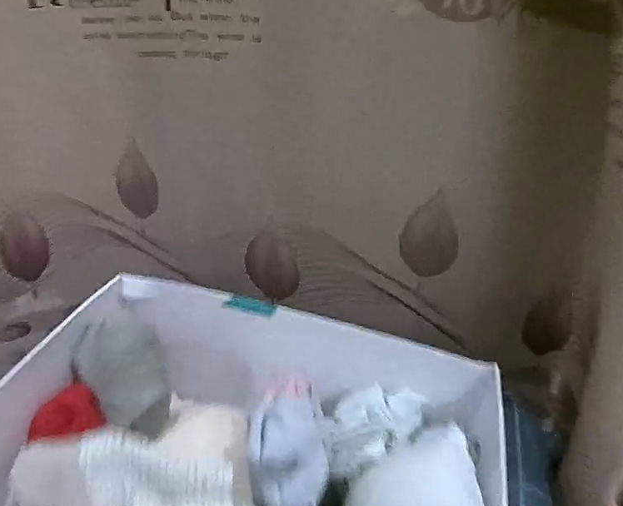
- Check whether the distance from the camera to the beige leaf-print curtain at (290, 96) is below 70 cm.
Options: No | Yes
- Yes
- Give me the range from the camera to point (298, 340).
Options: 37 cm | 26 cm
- 37 cm
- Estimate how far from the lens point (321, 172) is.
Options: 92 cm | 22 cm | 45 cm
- 45 cm
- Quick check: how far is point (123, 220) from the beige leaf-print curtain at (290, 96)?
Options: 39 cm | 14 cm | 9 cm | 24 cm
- 24 cm
